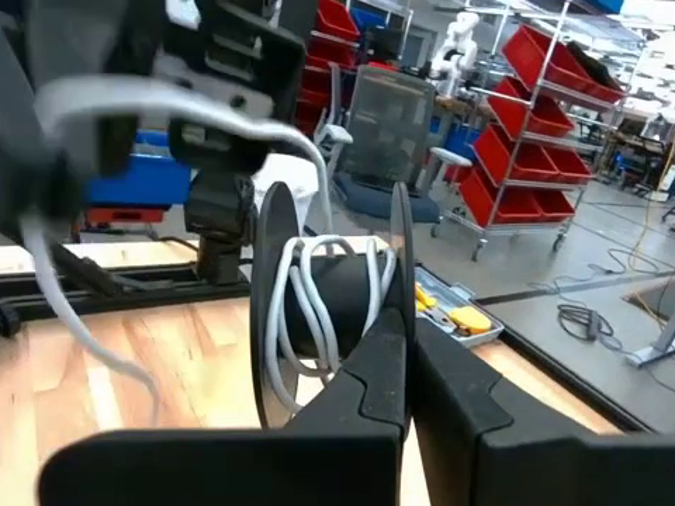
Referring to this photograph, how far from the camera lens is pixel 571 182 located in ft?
11.396

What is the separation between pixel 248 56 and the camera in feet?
0.559

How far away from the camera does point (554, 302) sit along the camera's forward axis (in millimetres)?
2835

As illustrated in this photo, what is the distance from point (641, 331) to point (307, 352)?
10.741 ft

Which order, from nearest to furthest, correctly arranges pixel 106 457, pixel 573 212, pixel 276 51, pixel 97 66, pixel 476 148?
pixel 106 457 → pixel 97 66 → pixel 276 51 → pixel 476 148 → pixel 573 212

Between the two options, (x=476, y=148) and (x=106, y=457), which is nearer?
(x=106, y=457)

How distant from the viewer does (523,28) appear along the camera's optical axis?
2939mm

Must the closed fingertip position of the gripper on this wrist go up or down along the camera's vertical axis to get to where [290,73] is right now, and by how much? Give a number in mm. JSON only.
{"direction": "up", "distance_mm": 88}

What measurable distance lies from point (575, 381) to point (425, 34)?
5215 millimetres

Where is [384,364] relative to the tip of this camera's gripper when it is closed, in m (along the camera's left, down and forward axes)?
(0.009, -0.001, -0.033)

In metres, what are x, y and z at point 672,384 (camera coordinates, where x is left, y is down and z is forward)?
(-1.712, 0.672, 2.204)

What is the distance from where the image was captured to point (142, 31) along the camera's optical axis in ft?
0.473

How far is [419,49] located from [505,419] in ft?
18.242

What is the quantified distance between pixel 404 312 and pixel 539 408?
0.043 meters

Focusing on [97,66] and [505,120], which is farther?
[505,120]

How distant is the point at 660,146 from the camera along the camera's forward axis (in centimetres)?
509.9

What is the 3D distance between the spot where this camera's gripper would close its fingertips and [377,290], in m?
0.015

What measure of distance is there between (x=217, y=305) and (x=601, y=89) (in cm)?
348.3

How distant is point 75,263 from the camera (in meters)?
0.512

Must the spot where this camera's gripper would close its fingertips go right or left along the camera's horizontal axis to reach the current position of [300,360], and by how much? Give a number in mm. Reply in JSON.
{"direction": "left", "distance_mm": 27}

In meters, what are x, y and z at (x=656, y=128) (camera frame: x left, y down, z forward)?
(-3.724, -1.455, 5.080)

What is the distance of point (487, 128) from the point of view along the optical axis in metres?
3.265

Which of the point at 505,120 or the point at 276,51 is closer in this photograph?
the point at 276,51

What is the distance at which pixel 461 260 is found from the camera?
10.300ft

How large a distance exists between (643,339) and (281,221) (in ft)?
10.292

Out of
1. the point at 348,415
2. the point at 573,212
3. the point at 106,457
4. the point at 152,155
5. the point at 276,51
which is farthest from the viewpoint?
the point at 573,212

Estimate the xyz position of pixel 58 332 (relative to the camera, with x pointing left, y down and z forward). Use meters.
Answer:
(0.296, 0.085, 0.499)
